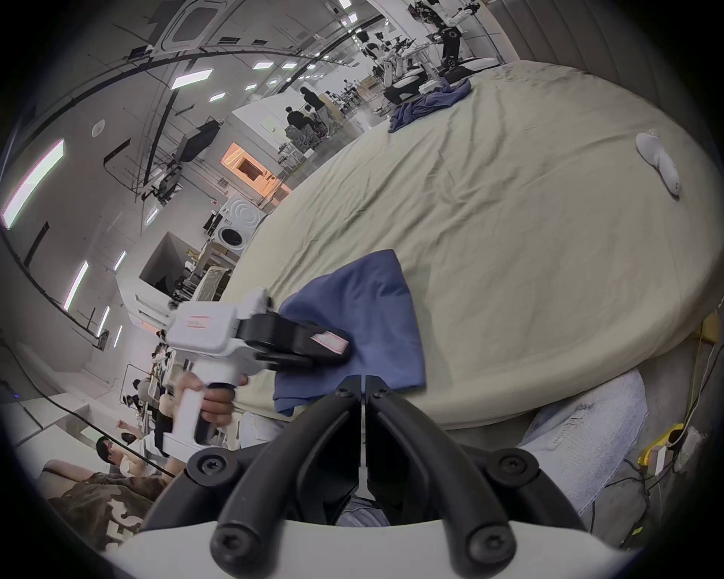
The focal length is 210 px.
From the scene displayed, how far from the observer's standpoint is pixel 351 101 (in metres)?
4.764

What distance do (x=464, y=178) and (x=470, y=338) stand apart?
25.9cm

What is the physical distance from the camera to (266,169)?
606.2cm

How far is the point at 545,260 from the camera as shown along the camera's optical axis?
0.162 metres

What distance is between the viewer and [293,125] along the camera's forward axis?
4847mm

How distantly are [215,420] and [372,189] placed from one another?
0.514 metres

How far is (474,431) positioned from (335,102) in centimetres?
719.5

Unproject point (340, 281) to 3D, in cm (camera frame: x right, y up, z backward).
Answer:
(-2.6, 1.1, -26.4)

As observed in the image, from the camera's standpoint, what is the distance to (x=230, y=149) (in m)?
5.332

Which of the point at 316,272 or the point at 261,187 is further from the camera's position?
the point at 261,187

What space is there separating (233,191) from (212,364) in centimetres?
844.0

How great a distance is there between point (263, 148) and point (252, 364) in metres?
7.713

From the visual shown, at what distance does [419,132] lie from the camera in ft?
1.622

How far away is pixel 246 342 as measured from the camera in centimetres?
20.1

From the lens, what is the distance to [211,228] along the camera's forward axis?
8.548ft

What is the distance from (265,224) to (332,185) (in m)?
0.718

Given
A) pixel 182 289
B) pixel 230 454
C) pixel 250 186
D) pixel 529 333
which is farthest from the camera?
pixel 250 186

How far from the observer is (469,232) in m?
0.240

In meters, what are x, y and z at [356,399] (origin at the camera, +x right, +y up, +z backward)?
(-0.002, -0.047, -0.084)

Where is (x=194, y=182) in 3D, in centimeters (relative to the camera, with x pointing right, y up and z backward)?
(-599.3, 383.7, -548.8)

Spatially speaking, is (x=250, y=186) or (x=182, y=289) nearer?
(x=182, y=289)

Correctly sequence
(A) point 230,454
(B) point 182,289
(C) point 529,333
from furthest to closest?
(B) point 182,289 > (C) point 529,333 > (A) point 230,454

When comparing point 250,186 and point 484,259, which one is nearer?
point 484,259
